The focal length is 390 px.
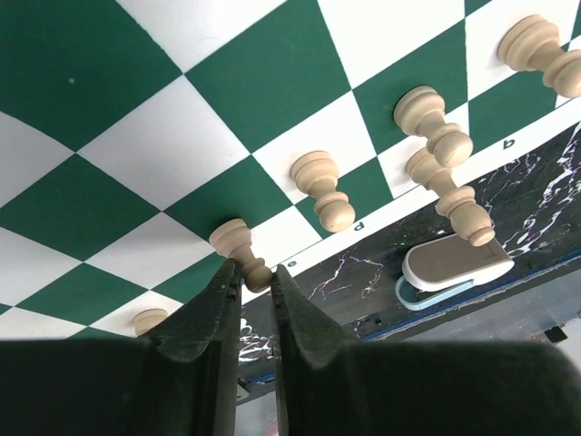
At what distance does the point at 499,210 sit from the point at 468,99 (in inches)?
4.61

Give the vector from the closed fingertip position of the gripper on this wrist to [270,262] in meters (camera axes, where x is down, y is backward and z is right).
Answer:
(0.002, -0.039, 0.004)

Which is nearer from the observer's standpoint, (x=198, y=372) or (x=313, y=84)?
(x=198, y=372)

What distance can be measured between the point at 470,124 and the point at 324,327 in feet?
0.38

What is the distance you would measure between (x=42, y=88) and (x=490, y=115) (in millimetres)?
154

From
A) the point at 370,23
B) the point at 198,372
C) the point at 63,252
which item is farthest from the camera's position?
the point at 63,252

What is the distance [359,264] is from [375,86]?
0.414 ft

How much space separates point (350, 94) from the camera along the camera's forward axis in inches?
4.83

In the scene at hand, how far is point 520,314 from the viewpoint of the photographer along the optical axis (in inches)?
21.41

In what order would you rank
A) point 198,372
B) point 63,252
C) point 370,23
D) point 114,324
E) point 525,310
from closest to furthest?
point 198,372 < point 370,23 < point 63,252 < point 114,324 < point 525,310

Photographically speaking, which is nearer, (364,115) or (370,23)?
(370,23)

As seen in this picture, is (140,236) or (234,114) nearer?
(234,114)

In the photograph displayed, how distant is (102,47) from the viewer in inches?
3.30

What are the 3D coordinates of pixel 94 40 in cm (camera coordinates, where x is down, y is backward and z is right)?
(-3.9, -8.2, -4.2)

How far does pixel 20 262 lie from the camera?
127mm

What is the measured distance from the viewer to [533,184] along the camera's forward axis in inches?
8.97

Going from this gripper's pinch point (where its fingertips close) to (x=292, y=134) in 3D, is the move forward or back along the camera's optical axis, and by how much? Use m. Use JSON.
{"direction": "back", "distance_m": 0.022}

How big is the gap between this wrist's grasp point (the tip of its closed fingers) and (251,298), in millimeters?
70

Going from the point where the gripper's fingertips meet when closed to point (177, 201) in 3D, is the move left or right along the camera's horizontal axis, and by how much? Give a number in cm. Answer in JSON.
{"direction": "left", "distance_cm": 2.5}

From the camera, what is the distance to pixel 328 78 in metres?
0.12

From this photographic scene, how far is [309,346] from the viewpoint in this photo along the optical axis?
0.07 m

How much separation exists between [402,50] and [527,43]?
1.59 inches

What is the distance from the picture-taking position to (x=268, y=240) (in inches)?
6.74

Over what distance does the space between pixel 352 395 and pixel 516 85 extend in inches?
5.99

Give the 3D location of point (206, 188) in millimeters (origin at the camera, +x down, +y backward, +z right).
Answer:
(-10, -132, -29)

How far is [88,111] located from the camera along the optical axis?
94 mm

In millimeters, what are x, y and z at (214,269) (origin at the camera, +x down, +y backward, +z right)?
(23, -175, -34)
